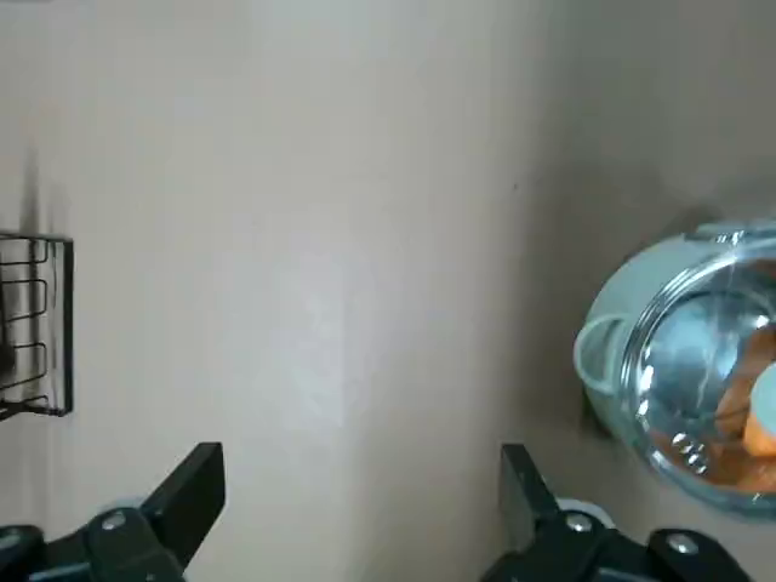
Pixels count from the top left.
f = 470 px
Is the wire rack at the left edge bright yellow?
No, it is black.
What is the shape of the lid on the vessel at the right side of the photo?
The lid is round.
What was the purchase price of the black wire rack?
The price of the rack cannot be determined from the photo.
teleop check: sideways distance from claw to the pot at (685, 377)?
right 306 millimetres
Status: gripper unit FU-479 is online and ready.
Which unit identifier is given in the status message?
The identifier is FU-479.
